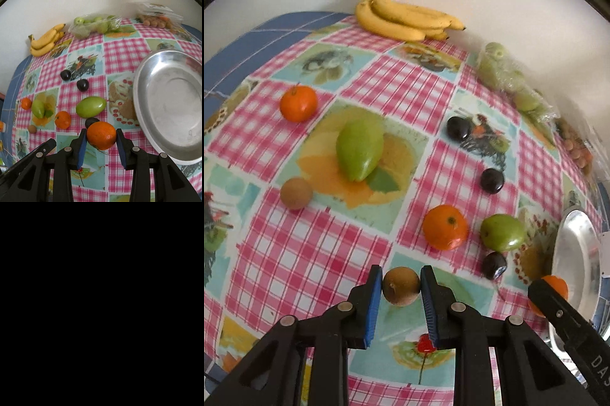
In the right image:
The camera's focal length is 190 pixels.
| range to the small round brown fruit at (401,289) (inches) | 4.2 |
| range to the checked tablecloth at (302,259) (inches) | 5.2 |
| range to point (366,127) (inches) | 5.7 |
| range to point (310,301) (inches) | 4.8 |
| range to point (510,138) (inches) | 9.8 |
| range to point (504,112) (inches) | 10.5 |
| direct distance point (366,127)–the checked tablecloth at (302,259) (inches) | 4.6 |
